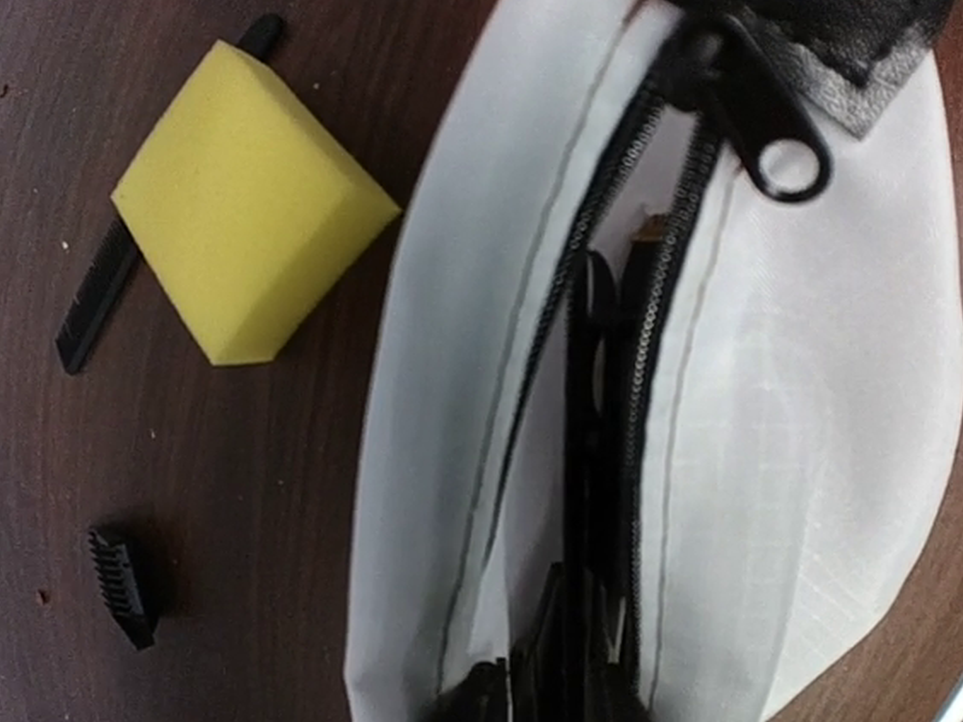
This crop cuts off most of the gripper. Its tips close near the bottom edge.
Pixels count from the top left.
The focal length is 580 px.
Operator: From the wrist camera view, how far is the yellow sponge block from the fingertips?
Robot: 0.145 meters
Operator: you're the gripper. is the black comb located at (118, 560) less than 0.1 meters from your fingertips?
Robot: Nope
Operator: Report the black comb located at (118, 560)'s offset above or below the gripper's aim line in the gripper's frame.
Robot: 0.067 meters down
